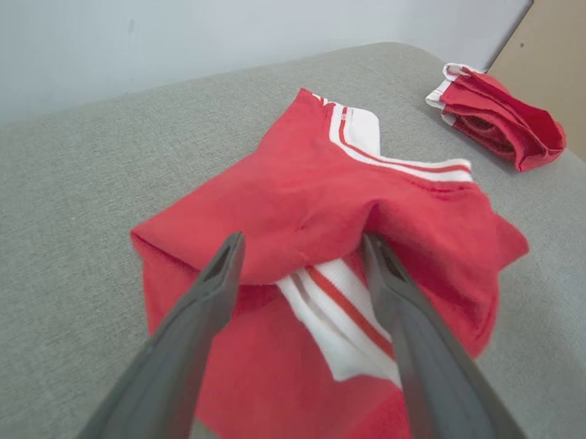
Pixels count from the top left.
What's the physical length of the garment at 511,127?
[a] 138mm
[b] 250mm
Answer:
a
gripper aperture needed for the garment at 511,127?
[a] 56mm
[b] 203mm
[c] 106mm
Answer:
a
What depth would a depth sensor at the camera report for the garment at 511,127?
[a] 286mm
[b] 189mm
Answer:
a
